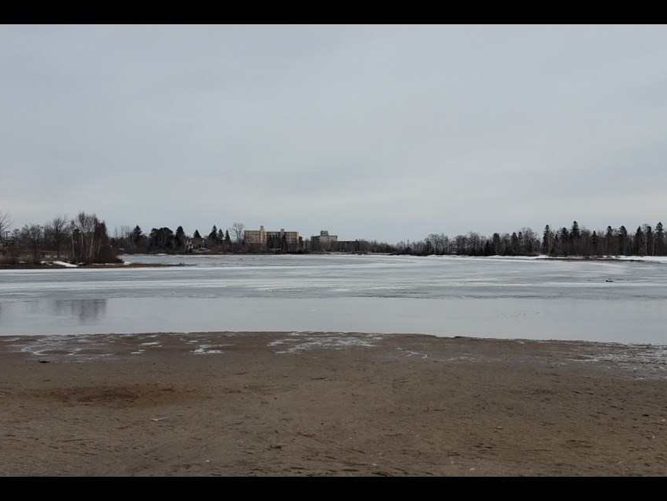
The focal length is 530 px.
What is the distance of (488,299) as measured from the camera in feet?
72.1

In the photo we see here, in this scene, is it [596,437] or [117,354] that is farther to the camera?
[117,354]

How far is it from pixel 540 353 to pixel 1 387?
31.0ft

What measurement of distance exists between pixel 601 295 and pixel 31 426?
23.0 m

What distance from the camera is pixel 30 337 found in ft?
42.8

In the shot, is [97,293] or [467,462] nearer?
[467,462]

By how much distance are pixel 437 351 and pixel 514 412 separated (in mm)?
4434

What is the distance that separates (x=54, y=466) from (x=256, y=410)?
95.7 inches

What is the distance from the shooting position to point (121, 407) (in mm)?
6874

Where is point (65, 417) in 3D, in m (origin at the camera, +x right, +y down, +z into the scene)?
(-3.18, 1.98, 6.33)

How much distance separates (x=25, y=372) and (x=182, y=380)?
2.86 meters

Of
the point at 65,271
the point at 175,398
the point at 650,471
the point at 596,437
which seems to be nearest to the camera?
the point at 650,471

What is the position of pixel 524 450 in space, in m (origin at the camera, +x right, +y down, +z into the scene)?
(1.84, 1.92, 5.03)

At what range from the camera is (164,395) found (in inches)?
296

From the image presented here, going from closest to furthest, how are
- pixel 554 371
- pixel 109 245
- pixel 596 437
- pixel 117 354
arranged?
1. pixel 596 437
2. pixel 554 371
3. pixel 117 354
4. pixel 109 245

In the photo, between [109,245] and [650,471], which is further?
[109,245]

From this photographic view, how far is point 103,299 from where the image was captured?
22575 millimetres

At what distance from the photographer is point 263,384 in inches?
320

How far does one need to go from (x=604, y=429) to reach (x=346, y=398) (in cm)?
317

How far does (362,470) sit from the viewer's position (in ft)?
14.9

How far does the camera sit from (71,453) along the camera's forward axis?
5.05m

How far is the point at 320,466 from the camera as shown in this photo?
4.67 metres

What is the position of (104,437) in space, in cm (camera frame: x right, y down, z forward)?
(-239, 196, 556)
